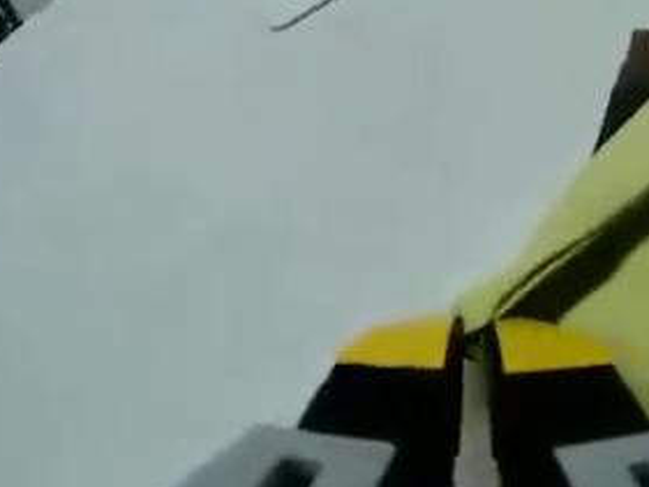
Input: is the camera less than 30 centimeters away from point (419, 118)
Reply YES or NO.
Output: YES.
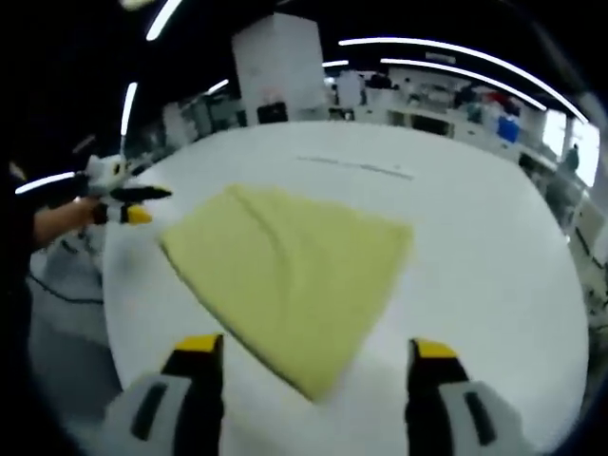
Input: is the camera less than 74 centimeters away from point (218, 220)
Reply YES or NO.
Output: YES.
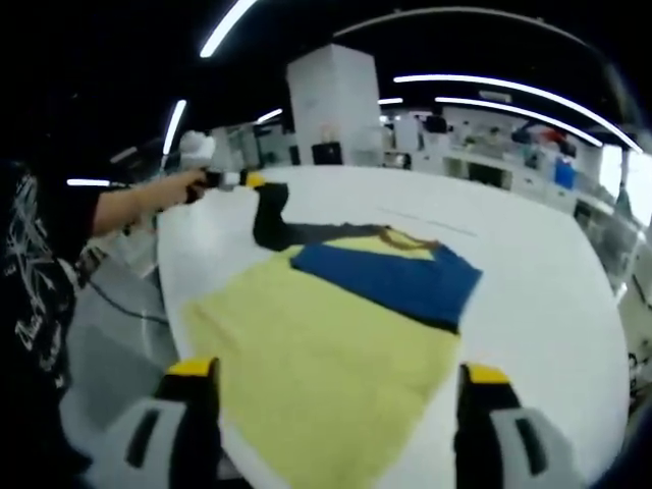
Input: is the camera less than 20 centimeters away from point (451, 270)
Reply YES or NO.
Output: NO.
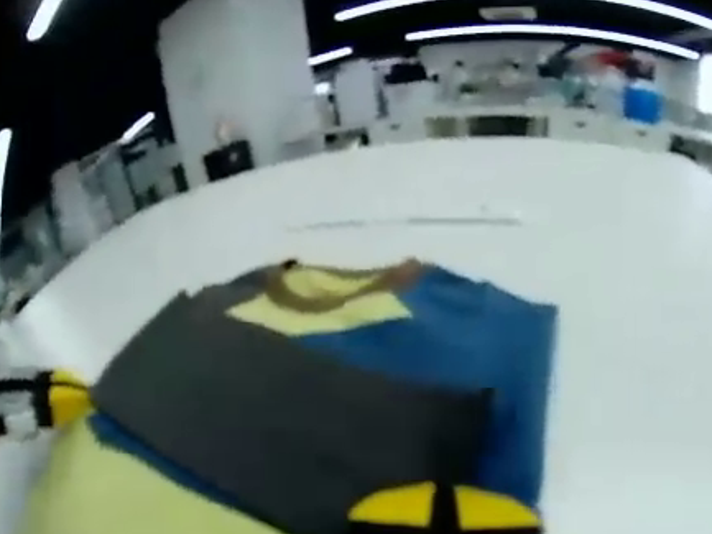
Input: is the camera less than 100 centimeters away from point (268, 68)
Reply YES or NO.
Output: NO.
